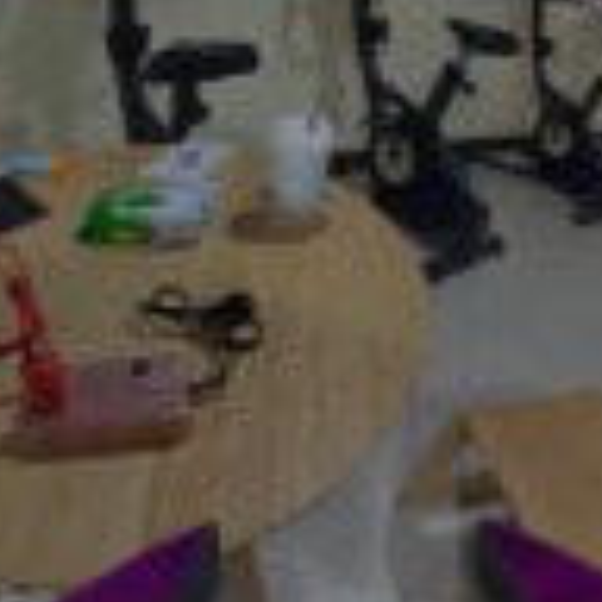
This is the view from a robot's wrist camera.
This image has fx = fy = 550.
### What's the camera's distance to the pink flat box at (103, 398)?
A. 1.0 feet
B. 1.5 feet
B. 1.5 feet

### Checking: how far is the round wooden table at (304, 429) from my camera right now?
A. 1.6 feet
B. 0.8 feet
A. 1.6 feet

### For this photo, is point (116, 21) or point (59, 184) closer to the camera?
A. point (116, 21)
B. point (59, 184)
B. point (59, 184)

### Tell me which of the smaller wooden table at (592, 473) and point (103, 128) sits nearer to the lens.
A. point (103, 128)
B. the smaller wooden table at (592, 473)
B. the smaller wooden table at (592, 473)

